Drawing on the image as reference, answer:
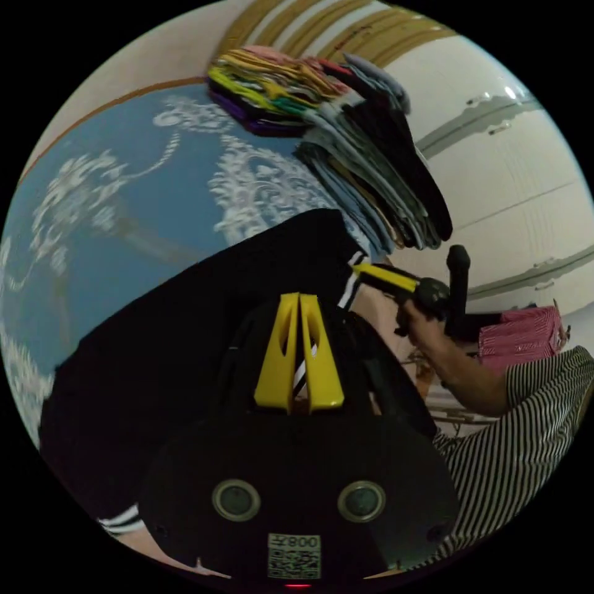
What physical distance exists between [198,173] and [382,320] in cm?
185.7

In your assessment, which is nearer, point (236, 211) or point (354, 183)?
point (236, 211)

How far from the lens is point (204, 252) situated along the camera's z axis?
0.278 meters

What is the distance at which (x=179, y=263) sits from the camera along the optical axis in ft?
0.824

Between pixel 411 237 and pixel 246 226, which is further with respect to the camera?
pixel 411 237

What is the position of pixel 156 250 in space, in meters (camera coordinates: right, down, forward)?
(-0.249, -0.094, 0.232)

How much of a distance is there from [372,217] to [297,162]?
1.000ft

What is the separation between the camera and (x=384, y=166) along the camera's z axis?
1.052 feet

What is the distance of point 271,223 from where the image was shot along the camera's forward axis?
1.191ft

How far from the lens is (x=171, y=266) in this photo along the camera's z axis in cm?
24.3

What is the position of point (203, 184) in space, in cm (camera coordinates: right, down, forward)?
(-21.2, -26.4, 29.3)

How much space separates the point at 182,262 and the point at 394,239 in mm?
569

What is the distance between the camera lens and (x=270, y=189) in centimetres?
38.0

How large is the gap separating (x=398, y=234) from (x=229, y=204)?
0.486m

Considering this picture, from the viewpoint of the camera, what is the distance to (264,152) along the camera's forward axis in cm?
39.7

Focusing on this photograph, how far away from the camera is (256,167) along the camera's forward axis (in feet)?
1.222

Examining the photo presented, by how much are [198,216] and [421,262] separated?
1906 millimetres

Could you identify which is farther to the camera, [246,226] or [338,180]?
[338,180]

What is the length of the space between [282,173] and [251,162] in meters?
0.094

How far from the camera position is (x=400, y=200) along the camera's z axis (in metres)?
0.373

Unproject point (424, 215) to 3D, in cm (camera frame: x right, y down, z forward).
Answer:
(34.0, -24.4, 36.7)
